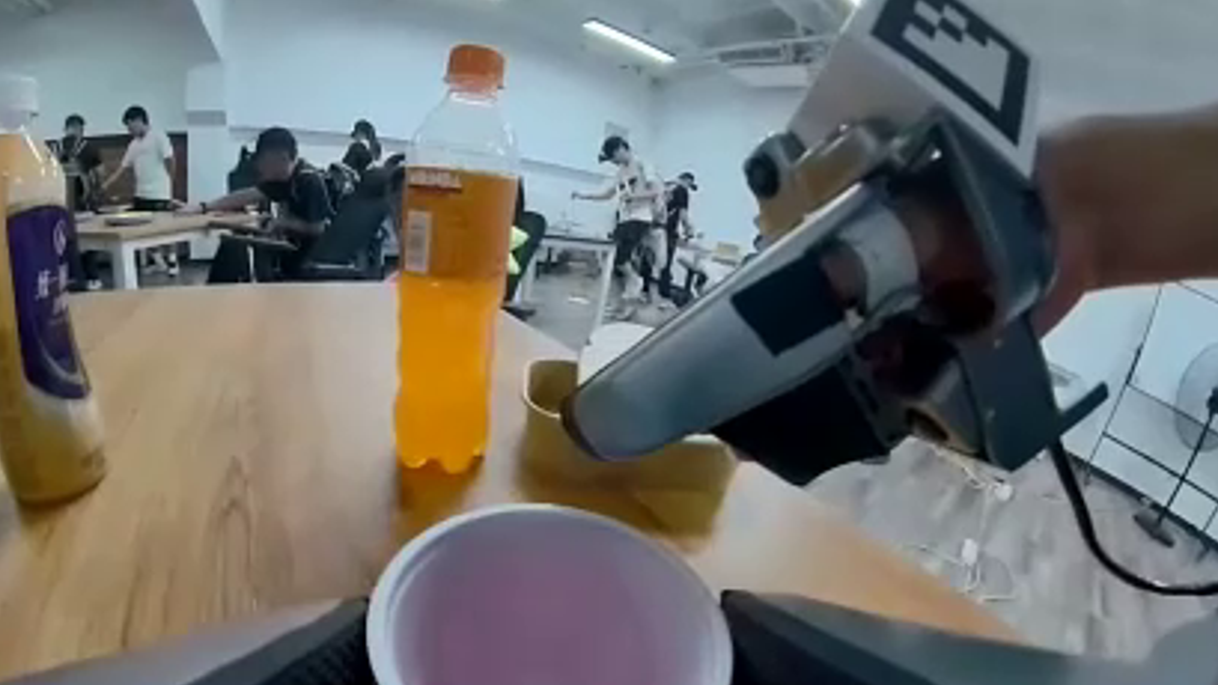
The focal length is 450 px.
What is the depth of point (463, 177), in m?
0.211
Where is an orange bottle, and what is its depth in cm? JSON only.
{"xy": [460, 186], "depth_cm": 21.2}
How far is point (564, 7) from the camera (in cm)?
440.6
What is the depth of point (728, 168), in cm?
518.1
